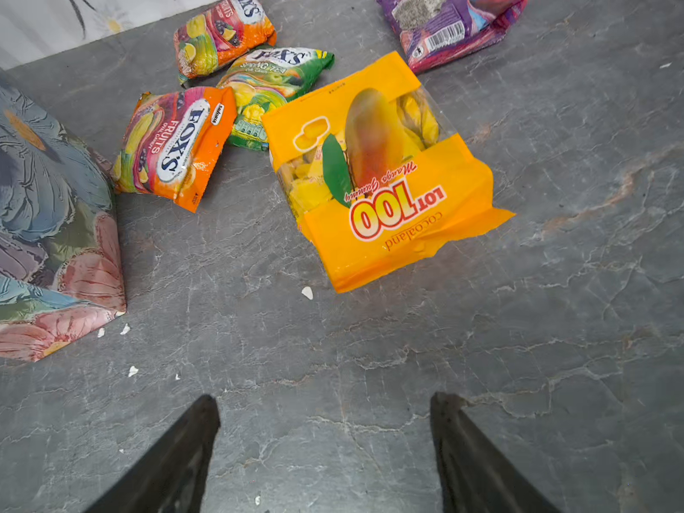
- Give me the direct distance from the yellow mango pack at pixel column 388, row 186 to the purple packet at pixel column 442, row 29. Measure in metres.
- 0.193 metres.
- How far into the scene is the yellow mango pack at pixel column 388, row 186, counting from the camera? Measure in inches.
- 8.2 inches.
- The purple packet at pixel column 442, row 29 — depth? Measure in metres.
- 0.286 metres.
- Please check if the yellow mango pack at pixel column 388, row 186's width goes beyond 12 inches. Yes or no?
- No.
